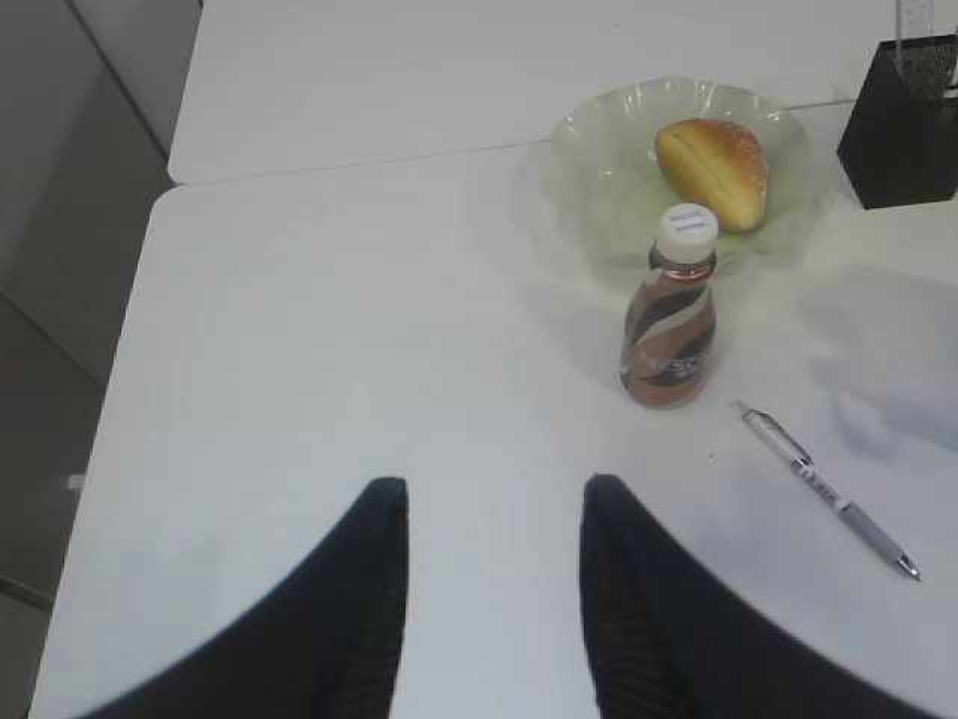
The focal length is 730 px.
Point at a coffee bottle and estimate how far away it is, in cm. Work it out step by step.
Position in the image: (669, 321)
Edges: (633, 297), (714, 314)
Apparent size = √((714 - 633)² + (314 - 297)²) = 83 px
Physical size ≈ 4.9 cm
Depth = focal length × physical size / apparent size = 730 × 4.9 / 83 = 43.1 cm
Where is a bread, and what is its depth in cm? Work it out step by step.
Position in the image: (713, 164)
Edges: (663, 171), (764, 178)
Apparent size = √((764 - 663)² + (178 - 171)²) = 101 px
Physical size ≈ 8.2 cm
Depth = focal length × physical size / apparent size = 730 × 8.2 / 101 = 59.3 cm
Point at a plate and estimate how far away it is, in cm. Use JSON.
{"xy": [606, 190], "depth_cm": 63.6}
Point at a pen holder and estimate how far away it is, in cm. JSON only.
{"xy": [900, 141], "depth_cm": 54.8}
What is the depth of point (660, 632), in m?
0.076
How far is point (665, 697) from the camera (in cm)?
7.3
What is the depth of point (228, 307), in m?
0.614
